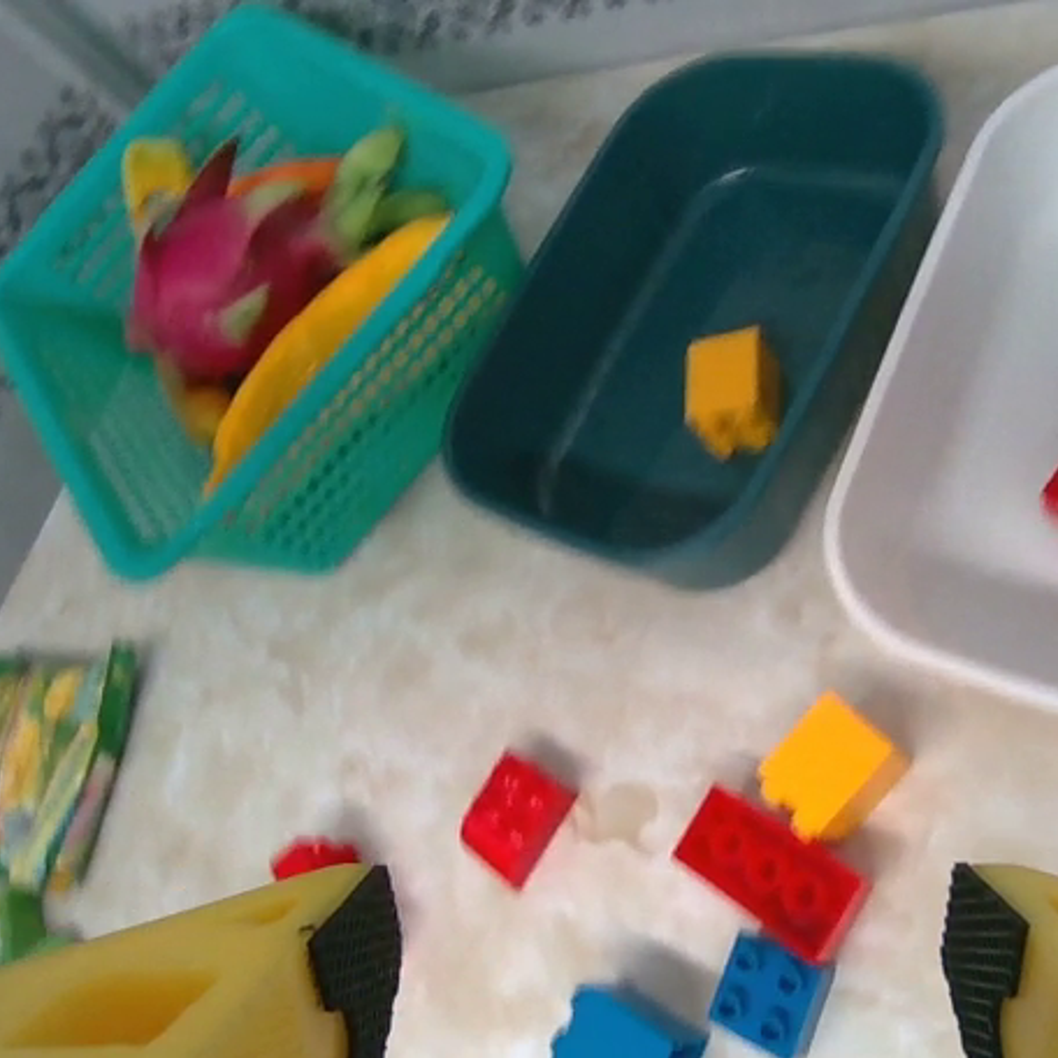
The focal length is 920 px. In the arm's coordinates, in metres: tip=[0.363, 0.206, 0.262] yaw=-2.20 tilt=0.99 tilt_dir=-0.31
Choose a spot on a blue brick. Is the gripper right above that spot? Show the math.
Blue brick: at (769, 998)
Where the gripper would land: (999, 984)
Offset right in the image ≈ -0.071 m
Offset up in the image ≈ -0.002 m
Image right, in the arm's axes = (cos(yaw), sin(yaw)) = (cos(-2.20), sin(-2.20)) = (-0.589, -0.808)
Image up, in the arm's axes = (-sin(yaw), cos(yaw)) = (0.808, -0.589)
Move = offset right * image right + offset up * image up = -0.071 * (-0.589, -0.808) + (-0.002) * (0.808, -0.589) = (0.040, 0.059) m
New position = tip + move = (0.363, 0.206) + (0.040, 0.059) = (0.403, 0.265) m
Distance to move = sqrt(0.040^2 + 0.059^2) = 0.071 m
Lined up (within 0.02 m)? 0.071 >= 0.02, so no
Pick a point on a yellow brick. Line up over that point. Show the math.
Yellow brick: at (836, 766)
Where the gripper would land: (999, 984)
Offset right in the image ≈ -0.039 m
Offset up in the image ≈ 0.068 m
Image right, in the arm's axes = (cos(yaw), sin(yaw)) = (cos(-2.20), sin(-2.20)) = (-0.589, -0.808)
Image up, in the arm's axes = (-sin(yaw), cos(yaw)) = (0.808, -0.589)
Move = offset right * image right + offset up * image up = -0.039 * (-0.589, -0.808) + 0.068 * (0.808, -0.589) = (0.078, -0.009) m
New position = tip + move = (0.363, 0.206) + (0.078, -0.009) = (0.441, 0.197) m
Distance to move = sqrt(0.078^2 + (-0.009)^2) = 0.079 m
Already lined up (within 0.02 m)? 0.079 >= 0.02, so no
